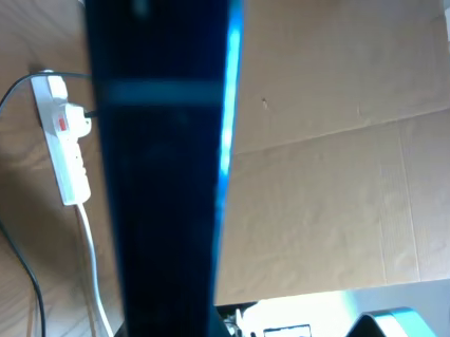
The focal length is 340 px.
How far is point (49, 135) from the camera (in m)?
0.517
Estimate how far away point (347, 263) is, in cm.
88.6
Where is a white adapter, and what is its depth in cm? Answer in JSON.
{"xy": [67, 126], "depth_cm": 49.3}
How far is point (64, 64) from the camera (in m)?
0.637
